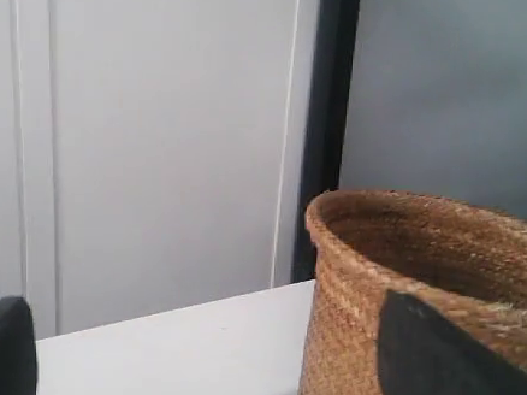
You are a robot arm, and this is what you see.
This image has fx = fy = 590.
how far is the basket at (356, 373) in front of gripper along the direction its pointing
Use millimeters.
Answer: approximately 261 millimeters
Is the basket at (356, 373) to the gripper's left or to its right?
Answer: right
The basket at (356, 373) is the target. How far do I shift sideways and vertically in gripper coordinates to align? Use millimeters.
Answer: 116 millimeters to the right; 218 millimeters down
